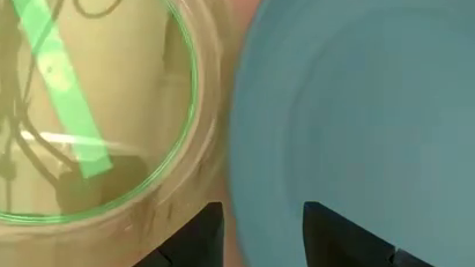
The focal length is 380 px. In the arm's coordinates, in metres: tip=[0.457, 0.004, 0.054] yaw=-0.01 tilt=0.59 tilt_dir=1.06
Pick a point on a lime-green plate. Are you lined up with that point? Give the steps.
Lime-green plate: pixel (28, 91)
Going straight down, the gripper lands at: (220, 211)
Offset right in the image ≈ -0.077 m
Offset up in the image ≈ 0.045 m
Image right, in the arm's axes = (cos(yaw), sin(yaw)) = (cos(-0.01), sin(-0.01)) = (1.000, -0.010)
Image up, in the arm's axes = (-sin(yaw), cos(yaw)) = (0.010, 1.000)
Move = offset right × image right + offset up × image up = -0.077 × (1.000, -0.010) + 0.045 × (0.010, 1.000) = (-0.077, 0.046) m
Target = tip + move = (0.457, 0.004) + (-0.077, 0.046) = (0.380, 0.050) m
Length of the move = √((-0.077)² + 0.046²) = 0.090 m
Lined up (within 0.02 m)? 0.090 ≥ 0.02, so no
